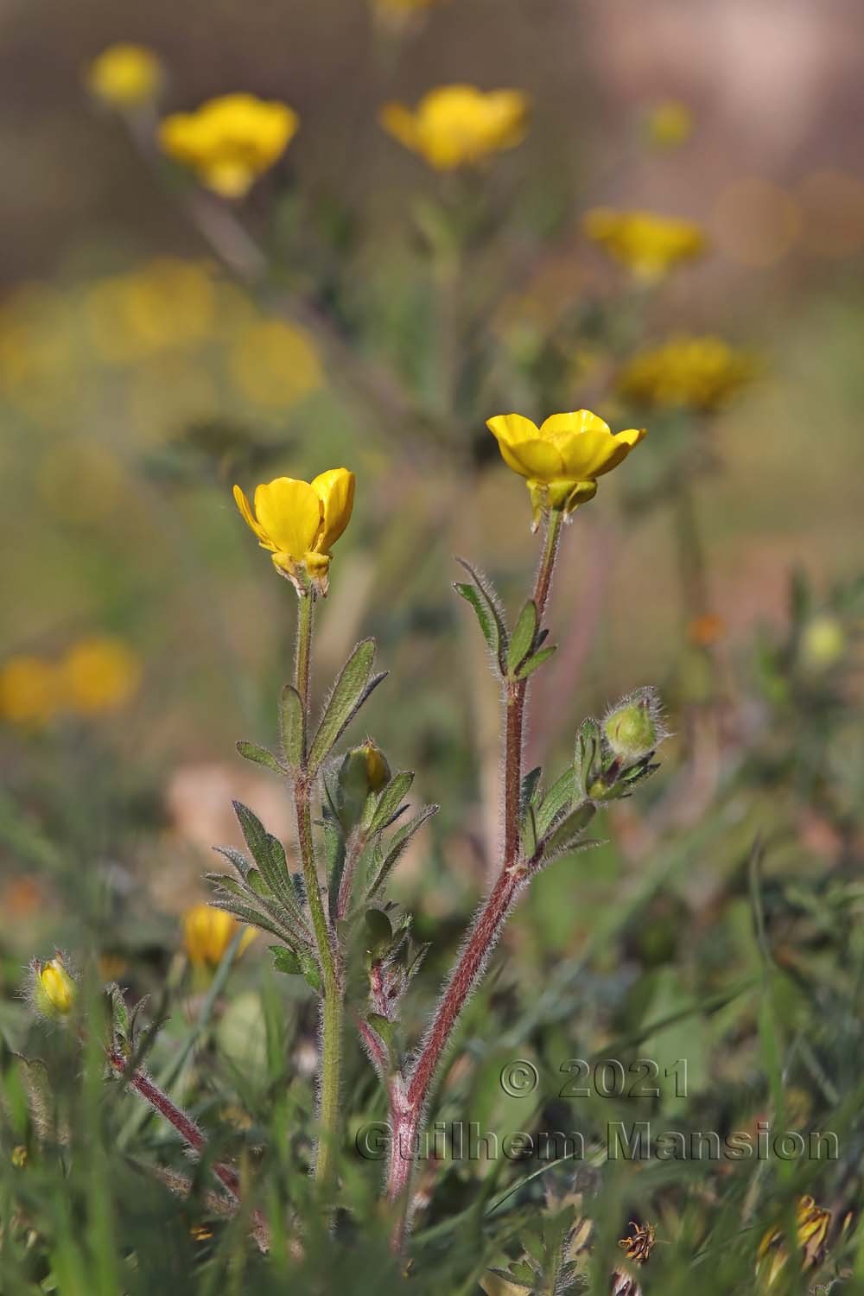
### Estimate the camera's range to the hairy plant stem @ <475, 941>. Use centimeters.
26.7 centimeters

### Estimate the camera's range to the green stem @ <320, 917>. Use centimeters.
26.2 centimeters

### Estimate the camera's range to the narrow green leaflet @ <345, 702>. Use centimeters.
26.2 centimeters

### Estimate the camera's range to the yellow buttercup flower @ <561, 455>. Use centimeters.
26.1 centimeters

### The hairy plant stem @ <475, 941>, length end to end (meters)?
0.102 meters

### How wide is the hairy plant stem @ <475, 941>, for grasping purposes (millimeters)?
3 millimeters

